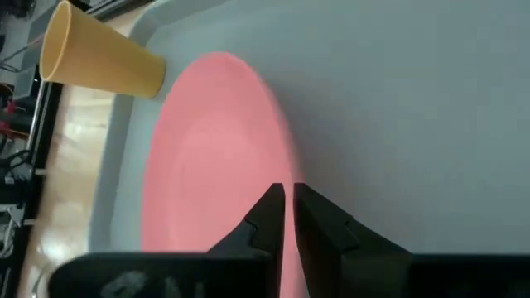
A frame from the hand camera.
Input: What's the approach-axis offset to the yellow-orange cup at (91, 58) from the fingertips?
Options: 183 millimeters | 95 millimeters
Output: 183 millimeters
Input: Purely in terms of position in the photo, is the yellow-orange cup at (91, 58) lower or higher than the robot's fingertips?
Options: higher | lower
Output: higher
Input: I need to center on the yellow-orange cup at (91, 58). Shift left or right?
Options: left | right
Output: left
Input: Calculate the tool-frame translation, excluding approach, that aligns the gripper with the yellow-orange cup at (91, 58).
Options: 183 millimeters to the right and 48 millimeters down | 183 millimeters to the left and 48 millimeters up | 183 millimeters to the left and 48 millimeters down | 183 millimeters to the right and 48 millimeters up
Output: 183 millimeters to the left and 48 millimeters up
